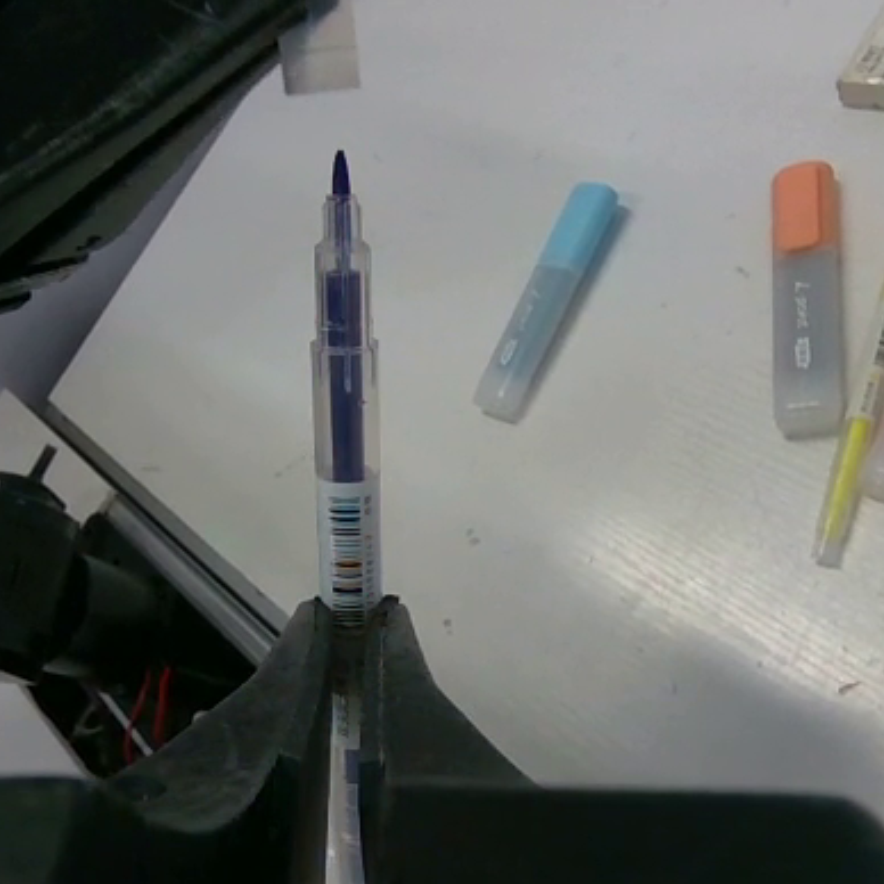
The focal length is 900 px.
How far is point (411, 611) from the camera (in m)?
0.406
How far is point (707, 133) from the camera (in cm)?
40.8
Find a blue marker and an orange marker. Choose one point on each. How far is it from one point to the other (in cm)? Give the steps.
Blue marker: pixel (547, 299), depth ≈ 40.9 cm
Orange marker: pixel (805, 297), depth ≈ 34.0 cm
Offset in the image plane ≈ 8.8 cm
Depth offset = 40.9 - 34.0 = 6.9 cm
Straight-line distance = √(offset in the image plane² + depth offset²) = √(8.8² + 6.9²) = 11.2 cm
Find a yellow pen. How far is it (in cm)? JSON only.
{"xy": [869, 388], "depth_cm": 31.9}
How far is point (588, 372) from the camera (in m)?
0.398
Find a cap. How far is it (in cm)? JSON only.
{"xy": [320, 53], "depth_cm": 11.3}
